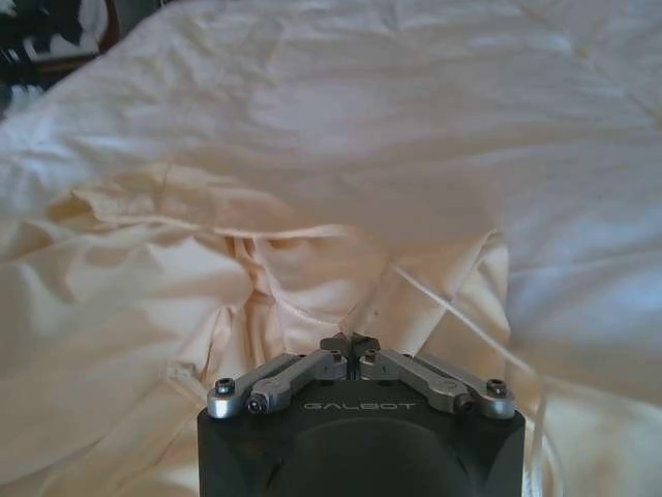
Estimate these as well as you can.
The point at x=166, y=82 lies at roughly 79 centimetres from the camera.
Comparing the point at x=590, y=183 with the point at x=56, y=471, the nearer to the camera is the point at x=56, y=471.
The camera sees the point at x=633, y=395 at a depth of 25 centimetres.
Measured point to point, the point at x=166, y=82 and the point at x=268, y=221 are 58 centimetres apart.
